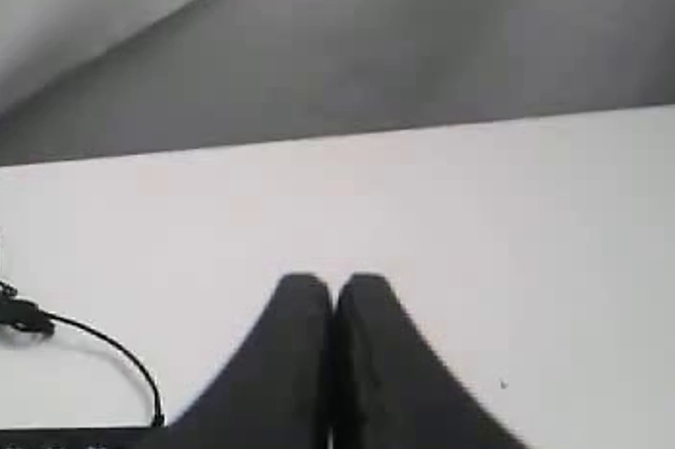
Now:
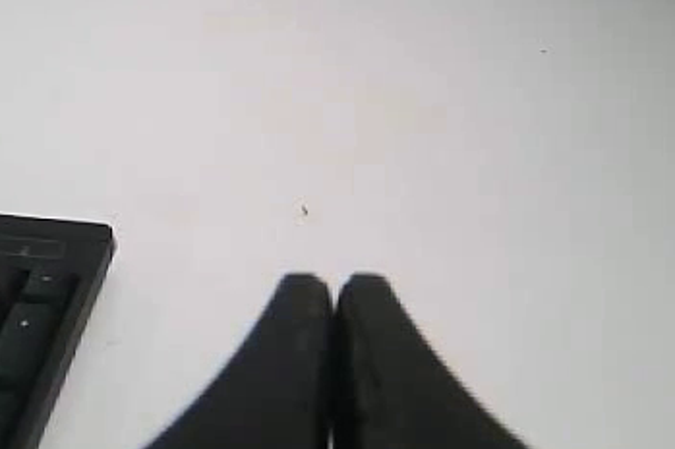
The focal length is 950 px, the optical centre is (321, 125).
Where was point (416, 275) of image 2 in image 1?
out of view
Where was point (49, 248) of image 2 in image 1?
out of view
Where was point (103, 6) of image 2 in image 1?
[284, 203]
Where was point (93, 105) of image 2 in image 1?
hidden
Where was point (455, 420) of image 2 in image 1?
on the gripper
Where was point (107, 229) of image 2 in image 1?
hidden
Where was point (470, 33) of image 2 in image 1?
[644, 182]
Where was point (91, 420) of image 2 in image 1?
out of view
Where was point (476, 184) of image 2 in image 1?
out of view
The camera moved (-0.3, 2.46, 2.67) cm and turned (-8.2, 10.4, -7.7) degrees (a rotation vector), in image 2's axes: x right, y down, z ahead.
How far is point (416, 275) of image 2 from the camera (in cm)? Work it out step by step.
Same point in image 1: out of view, so can't triangulate
Depth by eye ≈ 40.4 cm
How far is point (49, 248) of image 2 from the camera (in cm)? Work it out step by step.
Same point in image 1: out of view, so can't triangulate
Depth by eye ≈ 36.9 cm
